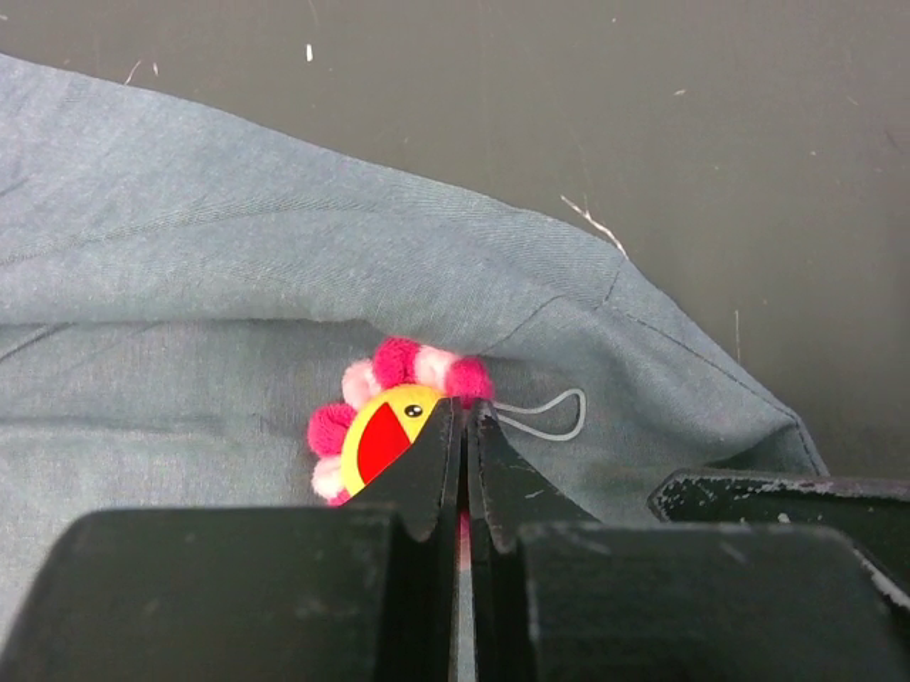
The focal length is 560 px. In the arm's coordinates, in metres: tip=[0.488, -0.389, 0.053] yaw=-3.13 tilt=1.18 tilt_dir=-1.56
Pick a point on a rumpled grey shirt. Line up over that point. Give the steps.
Rumpled grey shirt: pixel (213, 269)
Spot straight below the gripper: (467, 427)
Gap right in the picture ≈ -0.068 m
Gap up in the picture ≈ 0.036 m
Picture right, in the arm's axes = (cos(yaw), sin(yaw)) = (cos(-3.13), sin(-3.13)) = (-1.000, -0.012)
Picture up, in the arm's axes = (-sin(yaw), cos(yaw)) = (0.012, -1.000)
Move = gap right × picture right + gap up × picture up = -0.068 × (-1.000, -0.012) + 0.036 × (0.012, -1.000) = (0.068, -0.035) m
Goal = tip + move = (0.488, -0.389) + (0.068, -0.035) = (0.556, -0.424) m
Distance to move = √(0.068² + (-0.035)²) = 0.076 m
Lined up before moving (within 0.02 m)? 0.076 ≥ 0.02, so no
